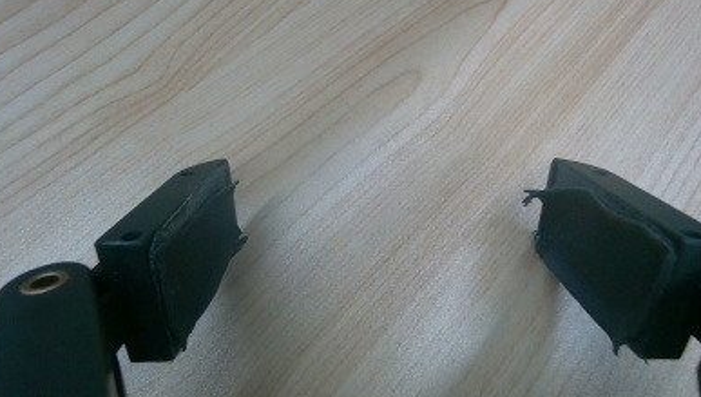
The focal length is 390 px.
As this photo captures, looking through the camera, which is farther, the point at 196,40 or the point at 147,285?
the point at 196,40

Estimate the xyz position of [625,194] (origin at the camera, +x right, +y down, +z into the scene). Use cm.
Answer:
(5.2, -0.1, 7.2)

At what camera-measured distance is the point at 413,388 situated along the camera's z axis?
9.0 centimetres

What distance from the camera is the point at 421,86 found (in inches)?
4.81

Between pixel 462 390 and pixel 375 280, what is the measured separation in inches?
1.26

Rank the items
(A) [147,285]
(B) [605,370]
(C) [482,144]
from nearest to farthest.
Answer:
(A) [147,285], (B) [605,370], (C) [482,144]

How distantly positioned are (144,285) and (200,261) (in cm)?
1.4

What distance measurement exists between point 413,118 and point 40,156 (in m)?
0.109

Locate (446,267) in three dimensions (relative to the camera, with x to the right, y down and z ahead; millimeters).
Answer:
(25, 18, 101)

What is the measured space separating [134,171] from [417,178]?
3.15 inches

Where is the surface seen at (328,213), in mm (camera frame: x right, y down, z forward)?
(-6, 4, 107)

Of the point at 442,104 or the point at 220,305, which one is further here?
the point at 442,104

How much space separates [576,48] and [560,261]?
0.268 ft

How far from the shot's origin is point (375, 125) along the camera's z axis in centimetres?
11.7

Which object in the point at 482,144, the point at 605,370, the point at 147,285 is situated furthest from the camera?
the point at 482,144

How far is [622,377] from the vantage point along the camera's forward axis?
0.090 metres

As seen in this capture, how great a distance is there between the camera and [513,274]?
100 mm

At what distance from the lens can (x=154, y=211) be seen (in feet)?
0.235

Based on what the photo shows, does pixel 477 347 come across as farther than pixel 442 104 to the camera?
No

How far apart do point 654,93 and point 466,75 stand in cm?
5.9

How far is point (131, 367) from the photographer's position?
9.3cm

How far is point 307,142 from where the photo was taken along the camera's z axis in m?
0.115

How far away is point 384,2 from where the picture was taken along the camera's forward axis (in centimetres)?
13.6
